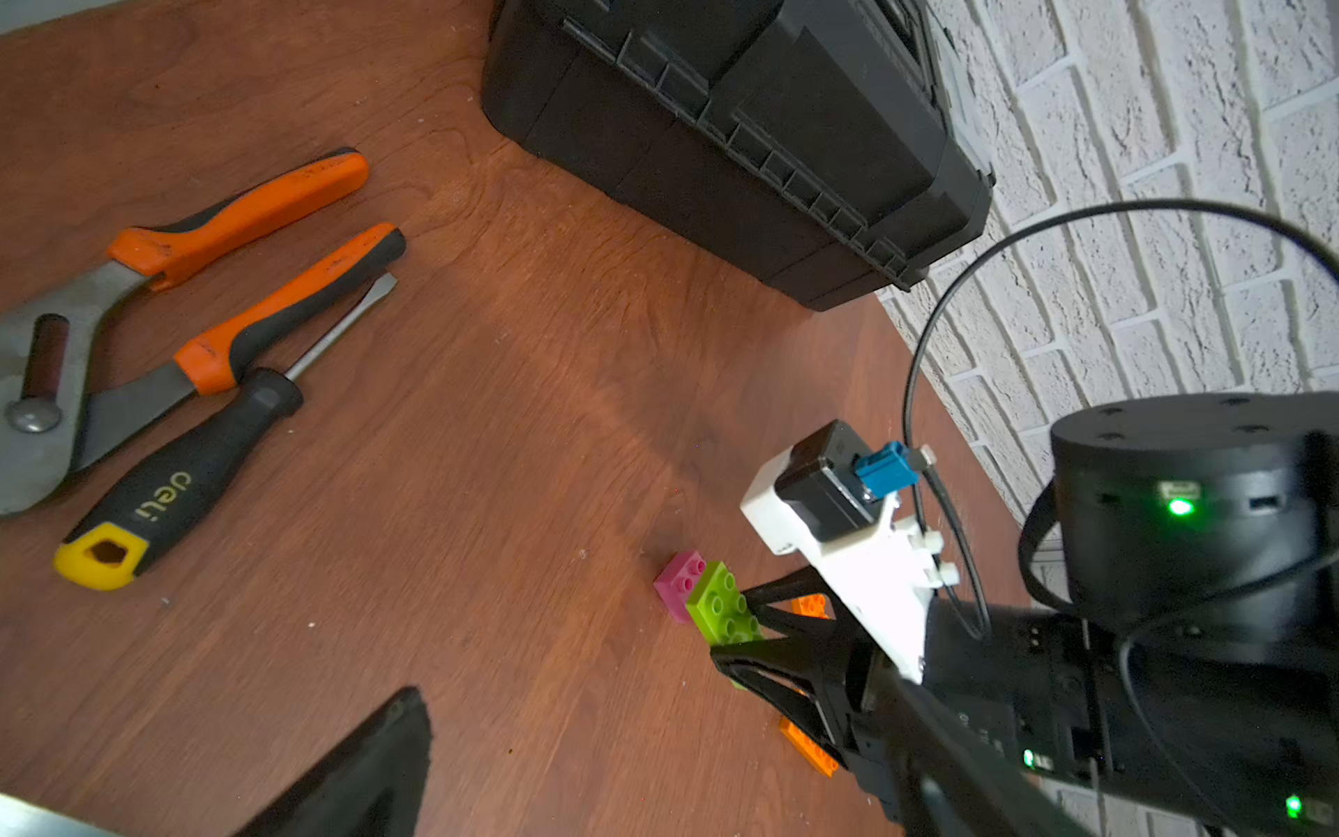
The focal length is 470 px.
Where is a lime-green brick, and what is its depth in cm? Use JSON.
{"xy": [718, 608], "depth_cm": 28.5}
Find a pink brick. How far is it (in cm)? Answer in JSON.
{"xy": [681, 573], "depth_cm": 30.7}
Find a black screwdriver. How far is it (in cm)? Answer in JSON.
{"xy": [174, 486], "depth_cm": 16.3}
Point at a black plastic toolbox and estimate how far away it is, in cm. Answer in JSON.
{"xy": [774, 123], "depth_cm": 30.0}
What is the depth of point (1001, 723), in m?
0.19
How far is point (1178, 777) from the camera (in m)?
0.15
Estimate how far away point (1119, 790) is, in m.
0.17
